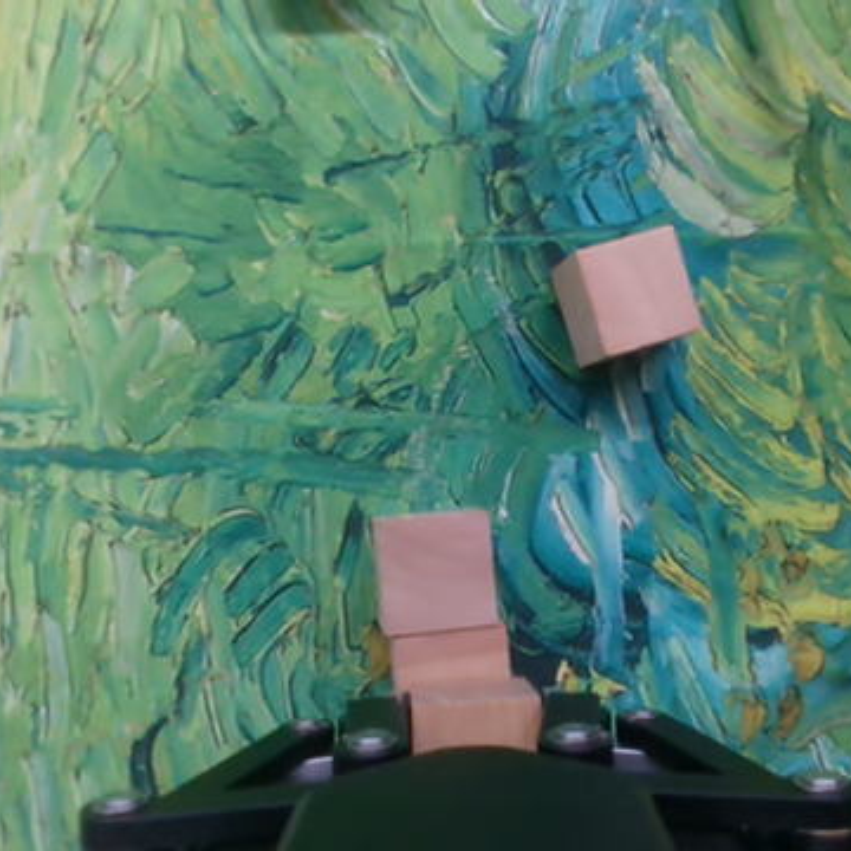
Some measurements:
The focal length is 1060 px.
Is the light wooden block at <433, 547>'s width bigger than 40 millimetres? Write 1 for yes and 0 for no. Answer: 0
